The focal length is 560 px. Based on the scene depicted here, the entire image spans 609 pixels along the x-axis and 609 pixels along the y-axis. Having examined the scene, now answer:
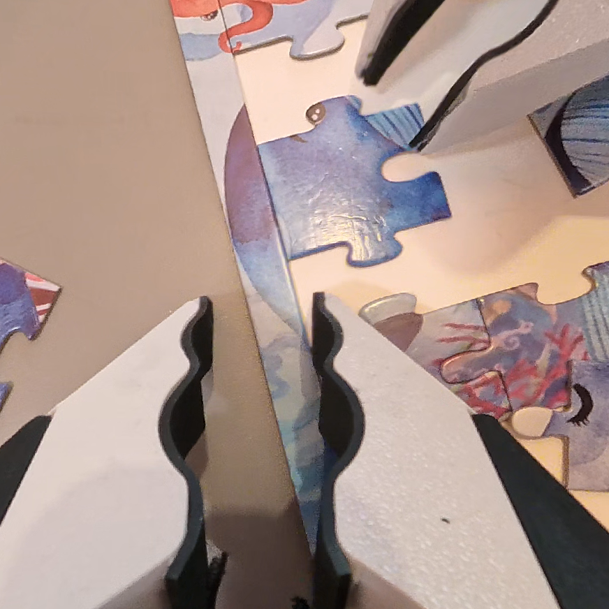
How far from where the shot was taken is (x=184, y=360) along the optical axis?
10.5 centimetres

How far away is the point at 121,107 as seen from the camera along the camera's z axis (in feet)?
0.539

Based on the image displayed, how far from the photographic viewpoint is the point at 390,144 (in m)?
0.166

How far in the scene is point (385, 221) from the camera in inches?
6.37

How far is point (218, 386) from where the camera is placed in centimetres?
15.2

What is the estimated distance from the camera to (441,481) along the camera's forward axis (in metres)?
0.081

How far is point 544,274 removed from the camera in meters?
0.161

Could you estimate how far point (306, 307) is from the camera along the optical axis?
6.16 inches

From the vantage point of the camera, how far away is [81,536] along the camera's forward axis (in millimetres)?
68
